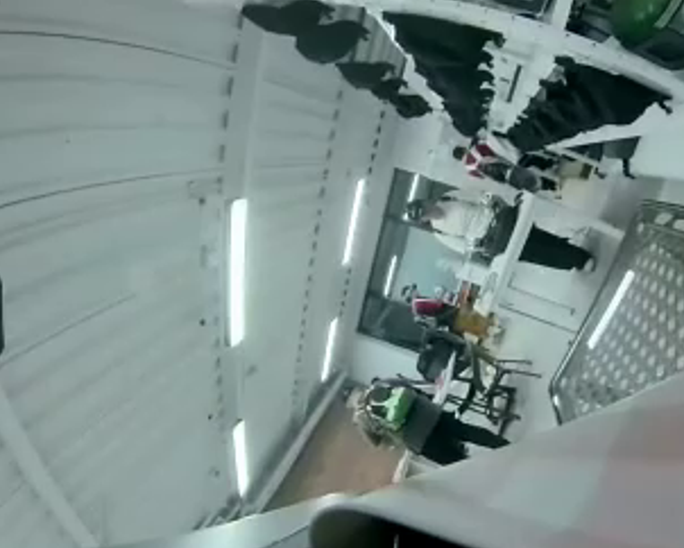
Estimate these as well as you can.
pixel (214, 152) camera range	2.4 meters
pixel (159, 155) camera depth	2.0 meters
distance from camera to pixel (141, 87)	1.7 meters
pixel (134, 340) camera depth	2.2 meters
